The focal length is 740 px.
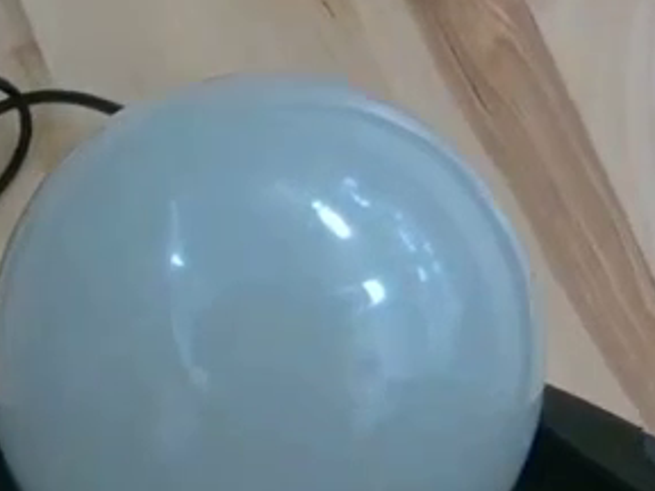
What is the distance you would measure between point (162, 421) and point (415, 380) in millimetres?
24

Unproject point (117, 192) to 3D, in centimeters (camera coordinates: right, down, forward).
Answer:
(-2.1, -0.5, 7.3)

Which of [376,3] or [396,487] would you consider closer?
[396,487]

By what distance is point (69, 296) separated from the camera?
71 mm

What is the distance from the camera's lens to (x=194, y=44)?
8.60 inches

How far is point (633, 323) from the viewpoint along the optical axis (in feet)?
0.732

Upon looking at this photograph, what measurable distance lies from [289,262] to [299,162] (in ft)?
0.035

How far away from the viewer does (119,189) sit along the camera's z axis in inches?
2.89

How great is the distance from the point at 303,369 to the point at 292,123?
0.084ft

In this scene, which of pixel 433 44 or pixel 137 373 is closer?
pixel 137 373

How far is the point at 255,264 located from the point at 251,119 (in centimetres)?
1.6

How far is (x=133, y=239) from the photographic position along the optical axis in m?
0.071

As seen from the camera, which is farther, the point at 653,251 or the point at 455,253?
the point at 653,251

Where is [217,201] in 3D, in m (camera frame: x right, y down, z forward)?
(-0.011, -0.004, 0.072)

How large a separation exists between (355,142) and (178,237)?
22 millimetres

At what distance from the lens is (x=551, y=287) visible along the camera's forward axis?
0.222 metres

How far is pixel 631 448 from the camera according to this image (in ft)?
0.261

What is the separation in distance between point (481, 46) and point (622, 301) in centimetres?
8.2

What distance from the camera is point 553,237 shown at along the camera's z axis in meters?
0.223

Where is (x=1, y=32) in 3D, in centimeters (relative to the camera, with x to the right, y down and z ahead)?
(-9.9, -6.5, 21.4)

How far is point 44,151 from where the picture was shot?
21.1 centimetres
